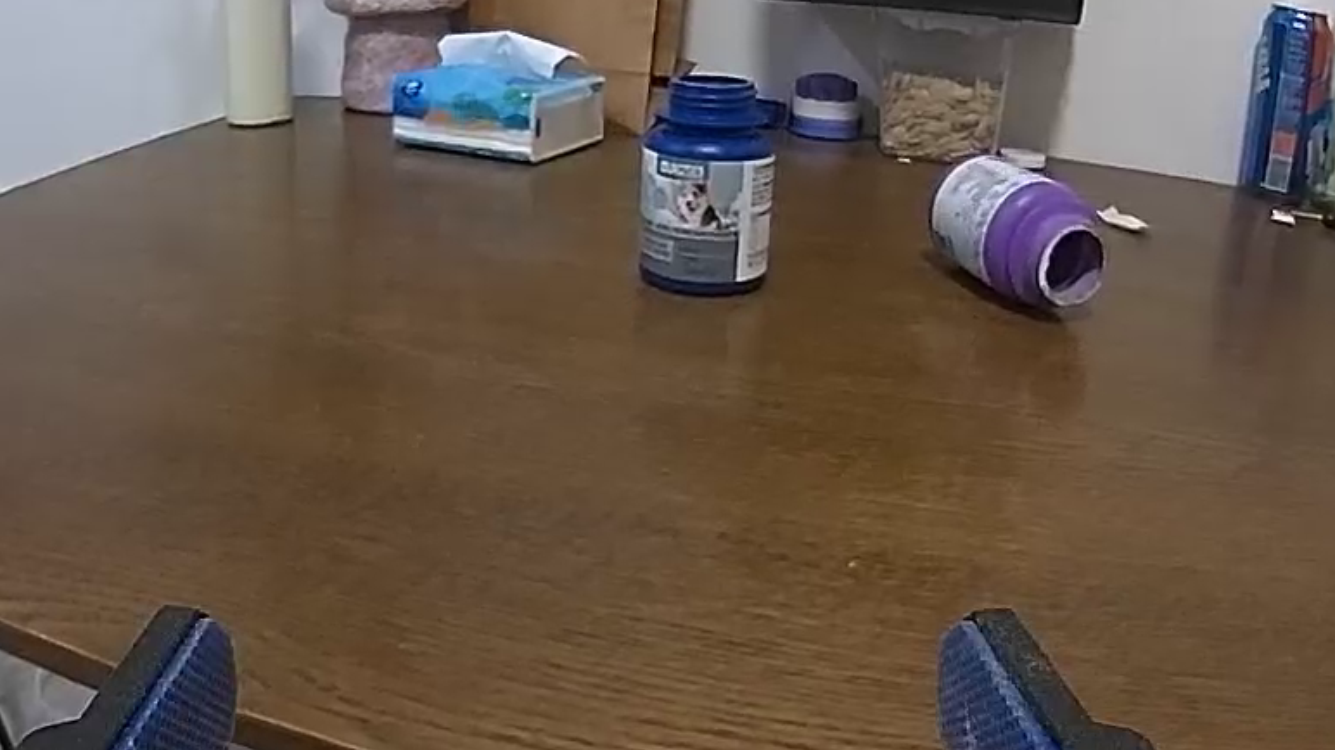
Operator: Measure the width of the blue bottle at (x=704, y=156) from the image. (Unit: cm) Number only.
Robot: 6.0
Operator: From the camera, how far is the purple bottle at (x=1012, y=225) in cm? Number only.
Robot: 47.8
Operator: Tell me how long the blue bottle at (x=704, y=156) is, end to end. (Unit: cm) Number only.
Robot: 10.3
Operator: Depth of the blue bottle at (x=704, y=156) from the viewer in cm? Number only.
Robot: 47.9
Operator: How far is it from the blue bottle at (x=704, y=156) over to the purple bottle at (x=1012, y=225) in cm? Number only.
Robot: 15.2
